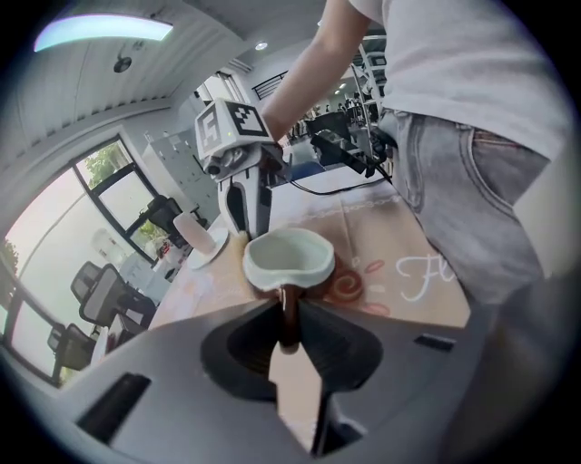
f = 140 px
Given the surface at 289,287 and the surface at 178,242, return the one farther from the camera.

The surface at 178,242

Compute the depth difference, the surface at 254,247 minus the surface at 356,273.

-2.2 cm

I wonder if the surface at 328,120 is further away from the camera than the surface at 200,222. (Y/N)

N

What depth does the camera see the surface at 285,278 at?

10.7 cm

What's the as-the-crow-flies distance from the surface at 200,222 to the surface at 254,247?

214.3 cm

